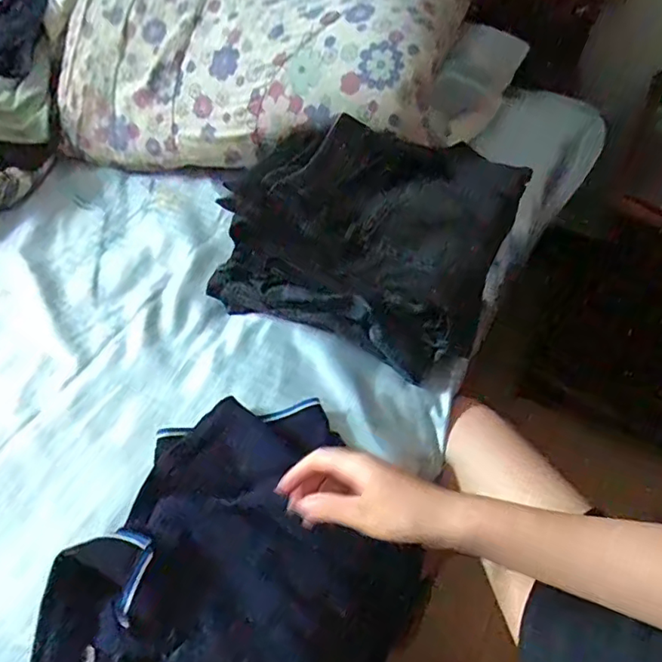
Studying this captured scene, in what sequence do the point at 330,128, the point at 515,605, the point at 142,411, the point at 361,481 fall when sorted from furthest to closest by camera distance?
the point at 330,128, the point at 142,411, the point at 515,605, the point at 361,481

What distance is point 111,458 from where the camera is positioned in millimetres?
544

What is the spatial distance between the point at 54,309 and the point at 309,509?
1.336ft

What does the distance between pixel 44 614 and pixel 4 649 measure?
0.05 metres

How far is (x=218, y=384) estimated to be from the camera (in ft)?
1.89

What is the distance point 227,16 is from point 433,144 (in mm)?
306

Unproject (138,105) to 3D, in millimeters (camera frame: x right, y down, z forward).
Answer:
(-249, -293, 746)

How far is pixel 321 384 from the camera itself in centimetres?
58.4

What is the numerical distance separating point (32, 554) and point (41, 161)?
51.6 cm

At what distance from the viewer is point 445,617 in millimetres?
521

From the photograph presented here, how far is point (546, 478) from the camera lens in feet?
1.79

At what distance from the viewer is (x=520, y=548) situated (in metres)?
0.37

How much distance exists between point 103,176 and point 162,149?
3.97 inches

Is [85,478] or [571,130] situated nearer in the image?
[85,478]

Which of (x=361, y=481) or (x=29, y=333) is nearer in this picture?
(x=361, y=481)

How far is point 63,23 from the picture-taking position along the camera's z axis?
81.1 centimetres

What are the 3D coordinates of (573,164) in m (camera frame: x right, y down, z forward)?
(0.445, -0.304, 1.004)

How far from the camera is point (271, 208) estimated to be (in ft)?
1.97

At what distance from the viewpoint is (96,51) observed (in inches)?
29.67

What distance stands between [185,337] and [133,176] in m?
0.30

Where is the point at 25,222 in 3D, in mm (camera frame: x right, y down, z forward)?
(-383, -136, 727)

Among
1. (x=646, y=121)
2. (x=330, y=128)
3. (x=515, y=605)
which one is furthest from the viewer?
(x=646, y=121)

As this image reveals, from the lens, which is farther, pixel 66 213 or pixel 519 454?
pixel 66 213
